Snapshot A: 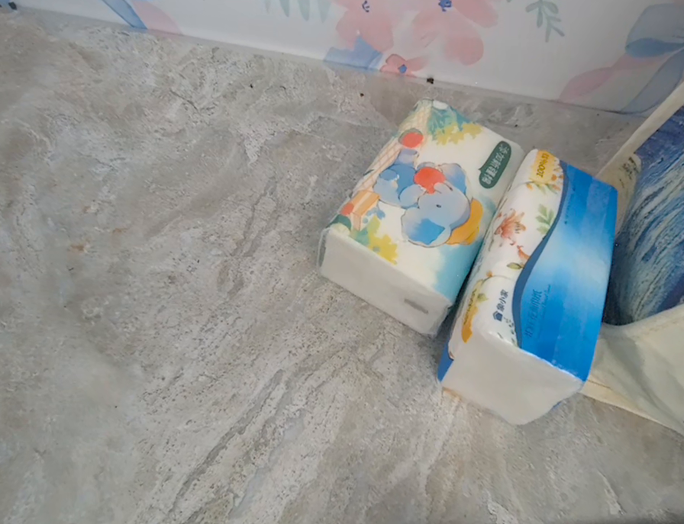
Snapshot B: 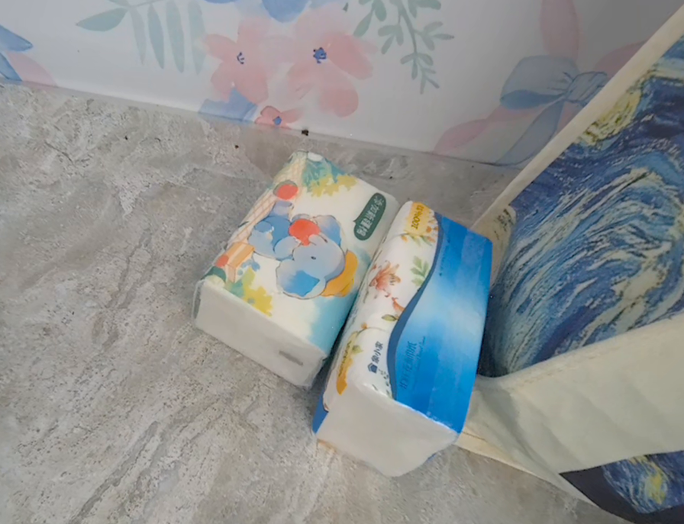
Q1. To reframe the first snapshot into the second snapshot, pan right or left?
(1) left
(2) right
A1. (2) right

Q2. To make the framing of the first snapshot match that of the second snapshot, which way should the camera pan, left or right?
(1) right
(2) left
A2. (1) right

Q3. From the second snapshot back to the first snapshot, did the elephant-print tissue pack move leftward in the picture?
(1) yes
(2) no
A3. (2) no

